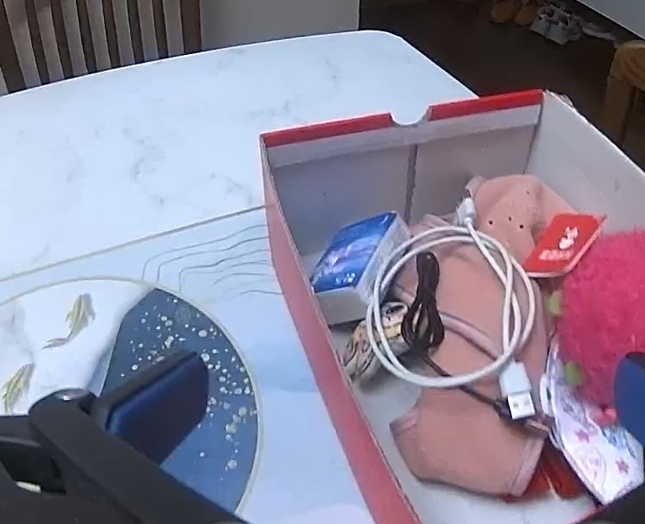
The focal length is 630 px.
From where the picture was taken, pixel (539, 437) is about 29.8 cm away.
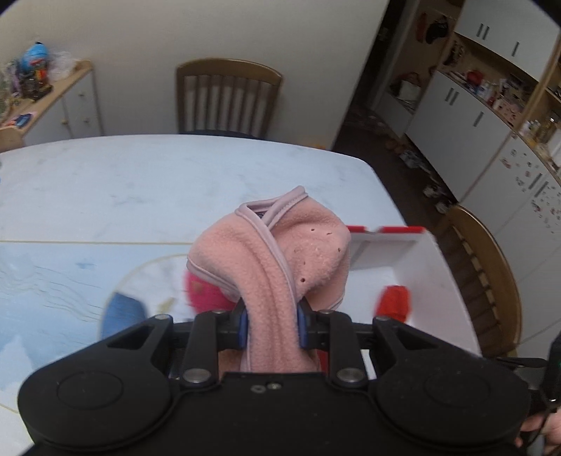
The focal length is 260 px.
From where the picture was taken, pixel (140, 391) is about 4.8 cm away.
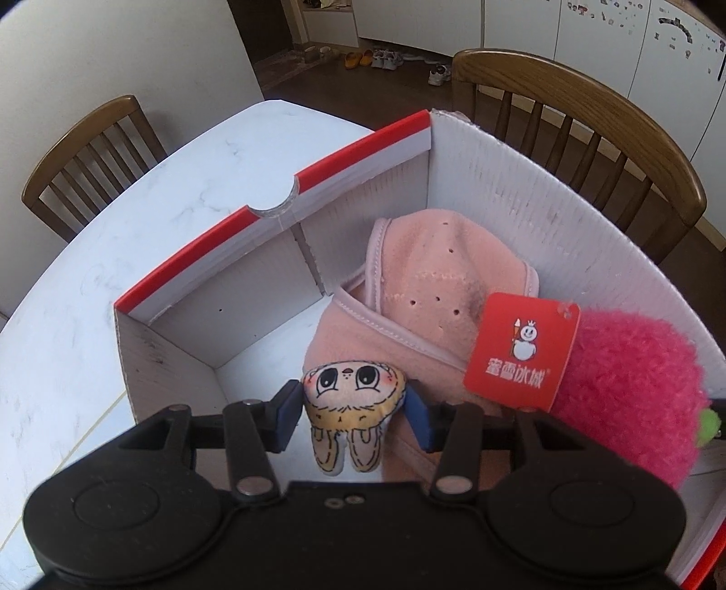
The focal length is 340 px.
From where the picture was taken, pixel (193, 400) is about 16.6 cm away.
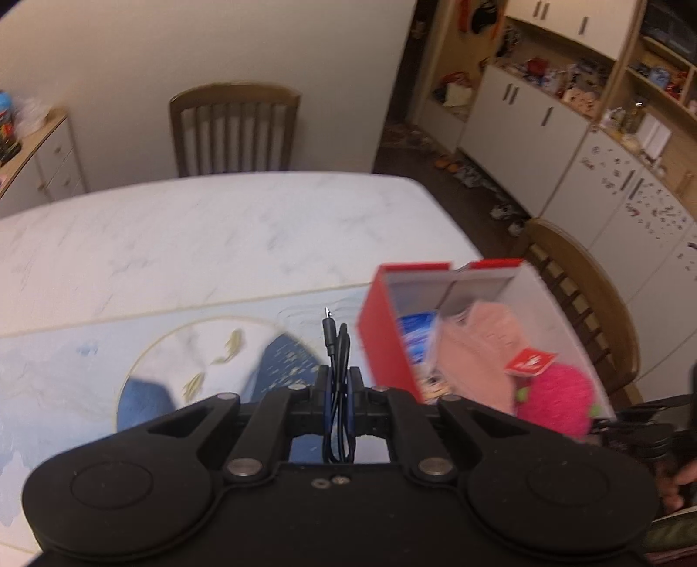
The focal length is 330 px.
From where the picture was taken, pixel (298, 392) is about 10.2 cm away.
